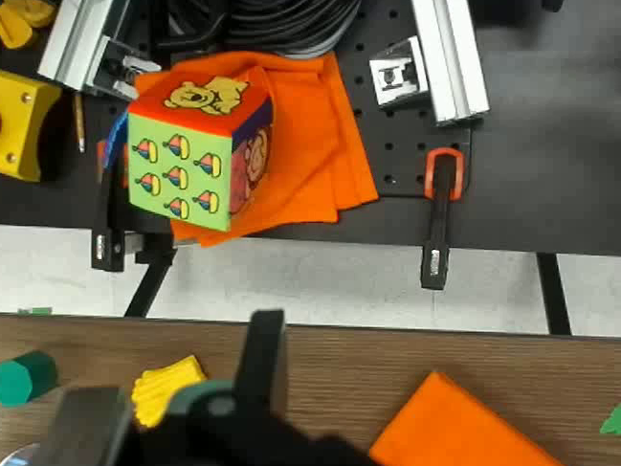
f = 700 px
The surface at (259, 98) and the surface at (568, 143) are 244 millimetres apart.
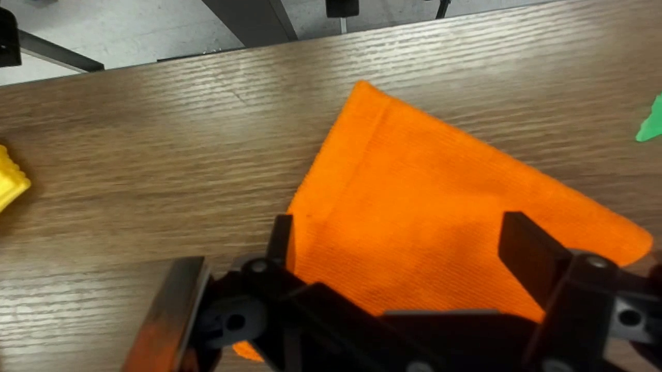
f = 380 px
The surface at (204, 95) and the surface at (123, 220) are 86 millimetres apart.
